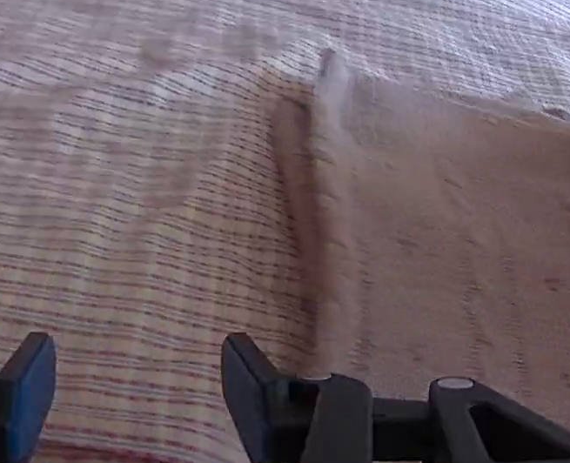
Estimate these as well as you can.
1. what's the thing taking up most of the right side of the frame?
It's a folded pinkish-brown piece of fabric, probably a knit garment.
2. Tell me the distance between the camera and the spot at pixel [253, 224].
0.29 m.
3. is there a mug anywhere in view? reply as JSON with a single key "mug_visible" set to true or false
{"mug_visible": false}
4. What's the straight distance from the spot at pixel [103, 445] over to the pink knit sweater near [520, 264]?
0.22 m.
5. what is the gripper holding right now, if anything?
It doesn't appear to be holding anything.
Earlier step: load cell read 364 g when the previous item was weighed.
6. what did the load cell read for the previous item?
The load cell read 364 g.
